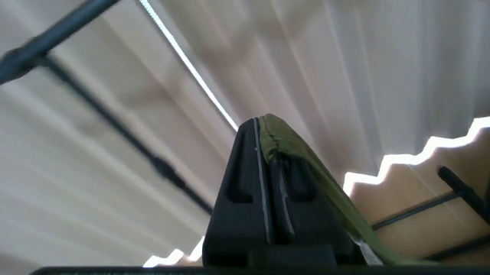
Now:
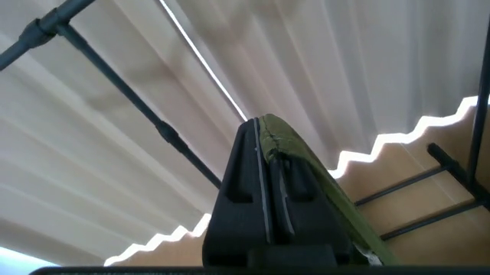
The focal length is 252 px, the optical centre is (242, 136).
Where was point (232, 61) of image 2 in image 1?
[233, 84]
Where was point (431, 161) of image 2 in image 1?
[443, 186]
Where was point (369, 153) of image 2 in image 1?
[376, 174]
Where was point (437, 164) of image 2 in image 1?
[449, 189]
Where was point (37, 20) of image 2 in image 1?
[15, 49]
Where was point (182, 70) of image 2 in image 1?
[180, 93]
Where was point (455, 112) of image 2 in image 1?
[466, 133]
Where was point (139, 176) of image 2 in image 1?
[134, 200]
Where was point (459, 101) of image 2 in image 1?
[470, 122]
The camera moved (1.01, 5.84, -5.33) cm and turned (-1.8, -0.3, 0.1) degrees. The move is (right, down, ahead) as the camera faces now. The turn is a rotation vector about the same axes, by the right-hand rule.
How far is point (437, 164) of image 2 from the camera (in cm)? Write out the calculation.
Same point in image 1: (449, 189)
Lens distortion: small
Without the rotation = (449, 189) rotated by (1.8, 0.3, -0.1) degrees = (450, 181)
Shift in y = 181 - 164 = 17 px
Pixels from centre = 181 - 136 = 45 px
Depth = (focal length * move down - pixels from centre * move ahead) / shift = (252 * 5.84 - 45 * (-5.33)) / 17 = (1471.68 - (-239.85)) / 17 = 1711.53 / 17 = 100.7 cm
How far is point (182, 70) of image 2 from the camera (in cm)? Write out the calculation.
Same point in image 1: (180, 93)
Lens distortion: small
Without the rotation = (180, 93) rotated by (1.8, 0.3, -0.1) degrees = (181, 85)
Shift in y = 85 - 70 = 15 px
Pixels from centre = 85 - 136 = -51 px
Depth = (focal length * move down - pixels from centre * move ahead) / shift = (252 * 5.84 - (-51) * (-5.33)) / 15 = (1471.68 - 271.83) / 15 = 1199.85 / 15 = 80.0 cm
